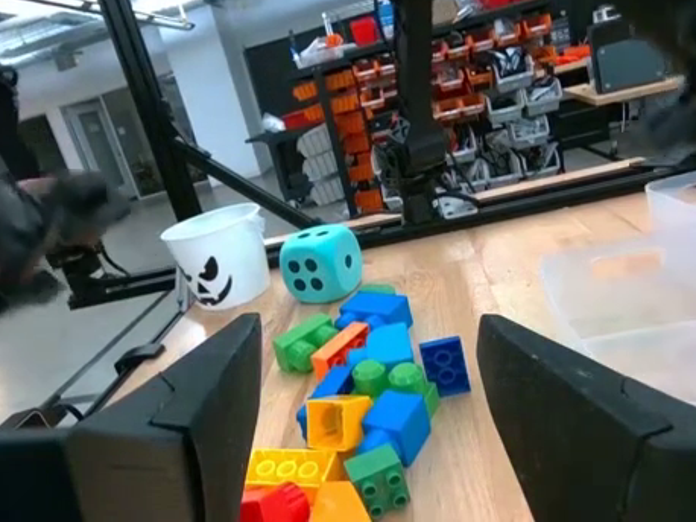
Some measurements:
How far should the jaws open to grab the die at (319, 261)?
10.7cm.
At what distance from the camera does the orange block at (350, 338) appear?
45.4cm.
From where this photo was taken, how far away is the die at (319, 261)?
59.9cm.
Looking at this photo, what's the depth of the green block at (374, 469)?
29.8cm.
